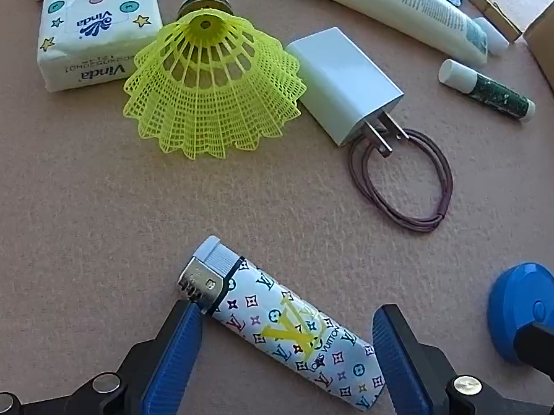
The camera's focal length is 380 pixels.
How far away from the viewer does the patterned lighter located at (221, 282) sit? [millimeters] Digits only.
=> 121
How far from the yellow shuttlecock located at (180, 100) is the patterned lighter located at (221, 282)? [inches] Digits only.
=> 3
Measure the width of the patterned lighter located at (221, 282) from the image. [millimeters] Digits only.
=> 22
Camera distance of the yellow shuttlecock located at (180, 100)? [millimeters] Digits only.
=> 137
